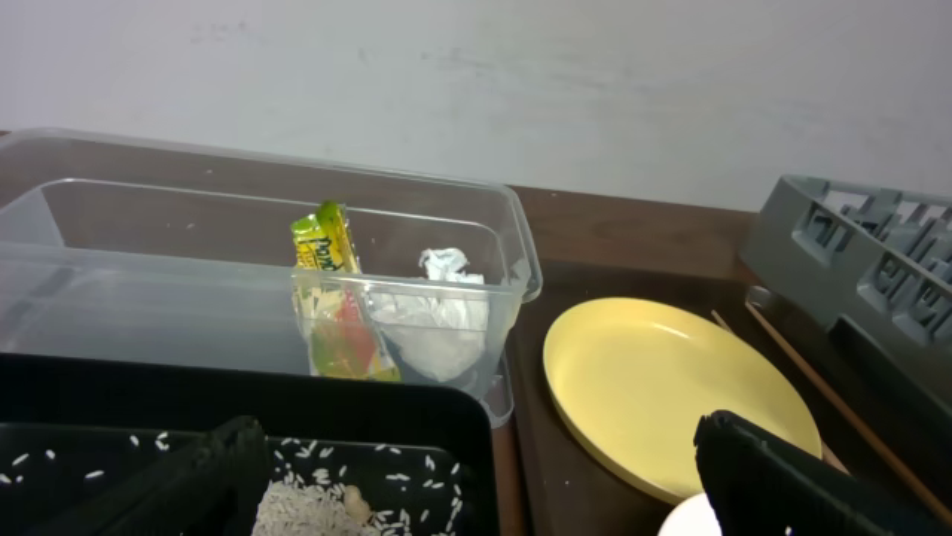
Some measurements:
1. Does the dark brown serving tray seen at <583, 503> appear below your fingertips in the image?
yes
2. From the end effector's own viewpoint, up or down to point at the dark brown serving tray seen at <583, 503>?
down
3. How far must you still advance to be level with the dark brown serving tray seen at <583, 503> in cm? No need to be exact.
11
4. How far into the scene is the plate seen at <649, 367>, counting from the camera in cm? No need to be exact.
36
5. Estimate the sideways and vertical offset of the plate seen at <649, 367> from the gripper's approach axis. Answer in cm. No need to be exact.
right: 13; down: 15
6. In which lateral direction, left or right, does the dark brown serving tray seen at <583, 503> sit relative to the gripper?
right
